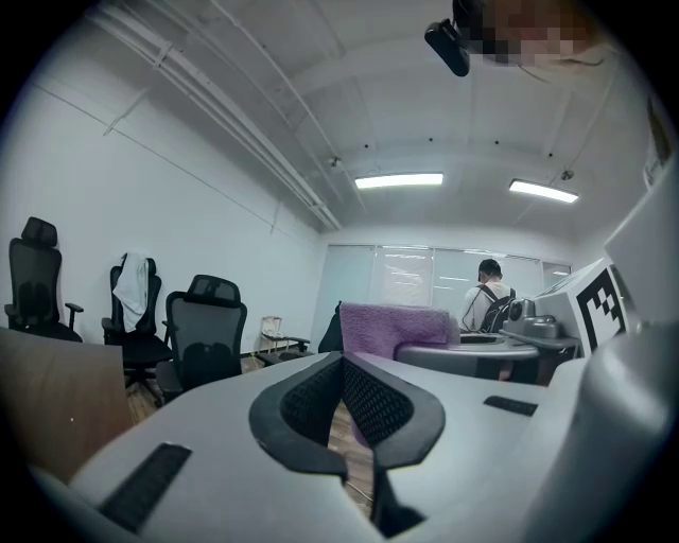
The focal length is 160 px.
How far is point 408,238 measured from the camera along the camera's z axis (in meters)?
2.84

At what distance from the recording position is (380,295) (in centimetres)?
282.7

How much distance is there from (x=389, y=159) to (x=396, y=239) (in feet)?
4.79

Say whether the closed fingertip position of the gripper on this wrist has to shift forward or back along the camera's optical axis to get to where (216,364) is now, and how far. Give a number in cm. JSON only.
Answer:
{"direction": "forward", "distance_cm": 64.8}

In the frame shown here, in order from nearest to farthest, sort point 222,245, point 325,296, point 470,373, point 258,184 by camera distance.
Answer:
1. point 470,373
2. point 222,245
3. point 258,184
4. point 325,296

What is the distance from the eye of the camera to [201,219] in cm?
143.1

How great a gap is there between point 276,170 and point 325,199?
1.46 metres

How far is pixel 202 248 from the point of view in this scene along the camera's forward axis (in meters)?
1.49

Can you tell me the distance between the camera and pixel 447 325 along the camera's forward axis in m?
0.11

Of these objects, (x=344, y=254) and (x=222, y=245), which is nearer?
(x=222, y=245)

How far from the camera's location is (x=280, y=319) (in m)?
2.68

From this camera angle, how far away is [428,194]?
285.1 centimetres

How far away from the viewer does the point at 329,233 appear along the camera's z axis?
3510 mm

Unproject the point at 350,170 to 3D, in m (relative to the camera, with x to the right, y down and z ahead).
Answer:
(0.207, -2.041, 2.820)

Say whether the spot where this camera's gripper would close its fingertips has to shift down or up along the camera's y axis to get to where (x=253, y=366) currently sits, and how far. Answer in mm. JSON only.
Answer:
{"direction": "down", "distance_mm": 1242}

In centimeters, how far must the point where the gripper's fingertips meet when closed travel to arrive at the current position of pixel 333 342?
168.0

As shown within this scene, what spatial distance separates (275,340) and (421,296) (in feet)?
8.03

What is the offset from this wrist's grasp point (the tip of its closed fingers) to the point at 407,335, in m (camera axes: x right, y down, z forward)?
(0.048, -0.003, 0.012)

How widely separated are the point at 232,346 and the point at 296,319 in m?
2.21

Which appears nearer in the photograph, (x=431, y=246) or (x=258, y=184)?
(x=258, y=184)

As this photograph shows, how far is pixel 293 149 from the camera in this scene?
221.7 centimetres

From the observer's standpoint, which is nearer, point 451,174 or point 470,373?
point 470,373

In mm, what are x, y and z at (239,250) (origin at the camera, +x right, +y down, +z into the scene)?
(-1355, -315, 1943)

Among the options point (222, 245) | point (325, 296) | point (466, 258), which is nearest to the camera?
point (222, 245)

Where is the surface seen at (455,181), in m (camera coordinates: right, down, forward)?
(2.163, -1.733, 2.381)

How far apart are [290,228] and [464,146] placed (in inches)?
127.33

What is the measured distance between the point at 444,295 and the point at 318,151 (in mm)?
3302
